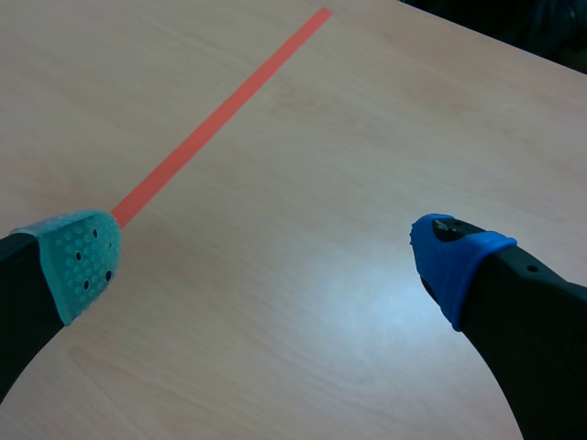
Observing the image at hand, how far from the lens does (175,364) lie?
26.7 cm

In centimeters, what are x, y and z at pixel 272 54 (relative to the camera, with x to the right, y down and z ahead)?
(-3.4, -21.2, 46.2)

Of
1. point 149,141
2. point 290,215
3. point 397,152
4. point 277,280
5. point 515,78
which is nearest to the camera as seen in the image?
point 277,280

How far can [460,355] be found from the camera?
0.293 meters

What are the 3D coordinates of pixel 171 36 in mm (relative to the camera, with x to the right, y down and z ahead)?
(-165, -236, 460)

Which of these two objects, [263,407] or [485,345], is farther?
[263,407]

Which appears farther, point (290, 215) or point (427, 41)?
point (427, 41)

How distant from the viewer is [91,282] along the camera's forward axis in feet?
0.316

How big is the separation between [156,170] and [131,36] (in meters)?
0.222

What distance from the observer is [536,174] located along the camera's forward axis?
404 mm

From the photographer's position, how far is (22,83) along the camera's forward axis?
39.1 cm

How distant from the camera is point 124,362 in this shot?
0.866ft

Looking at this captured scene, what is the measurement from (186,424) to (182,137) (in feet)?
0.879

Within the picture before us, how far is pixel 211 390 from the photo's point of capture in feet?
0.857

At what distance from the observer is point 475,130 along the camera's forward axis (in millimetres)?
430

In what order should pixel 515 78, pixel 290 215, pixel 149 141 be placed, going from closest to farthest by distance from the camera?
pixel 290 215 < pixel 149 141 < pixel 515 78

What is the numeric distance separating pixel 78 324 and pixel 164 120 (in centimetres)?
22.1

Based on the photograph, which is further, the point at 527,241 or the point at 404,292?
the point at 527,241

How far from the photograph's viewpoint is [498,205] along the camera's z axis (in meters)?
0.376

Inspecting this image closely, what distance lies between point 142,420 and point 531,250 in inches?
14.61

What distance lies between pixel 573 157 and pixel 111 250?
1.666 ft

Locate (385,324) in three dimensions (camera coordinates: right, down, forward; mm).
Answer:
(72, 89, 300)

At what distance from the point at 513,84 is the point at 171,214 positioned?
0.473 metres
